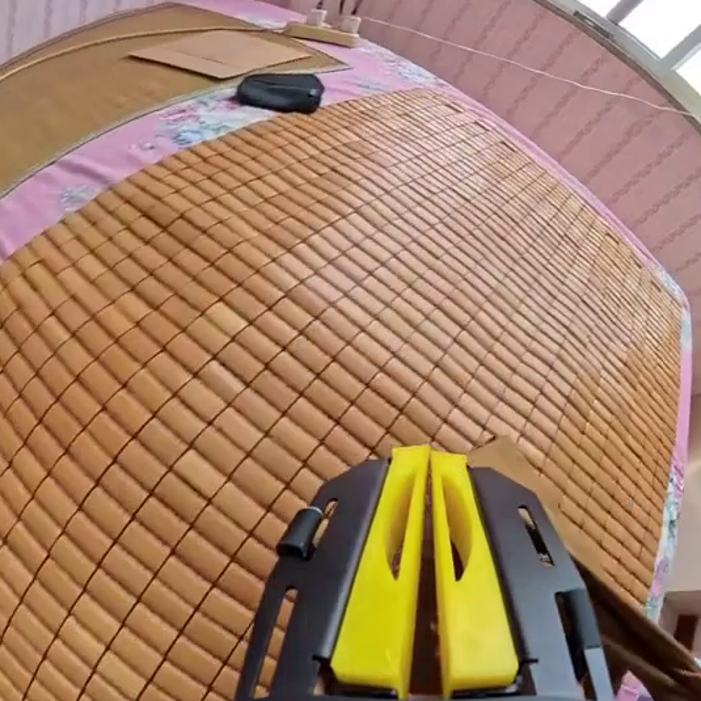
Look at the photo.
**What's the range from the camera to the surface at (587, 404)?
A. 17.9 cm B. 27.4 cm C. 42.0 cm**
C

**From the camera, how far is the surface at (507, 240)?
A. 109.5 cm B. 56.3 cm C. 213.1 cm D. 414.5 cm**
B

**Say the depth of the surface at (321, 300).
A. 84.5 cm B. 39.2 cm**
B

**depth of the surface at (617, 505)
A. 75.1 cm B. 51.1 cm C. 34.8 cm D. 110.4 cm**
C

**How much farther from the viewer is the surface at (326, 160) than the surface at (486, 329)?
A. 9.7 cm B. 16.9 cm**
A

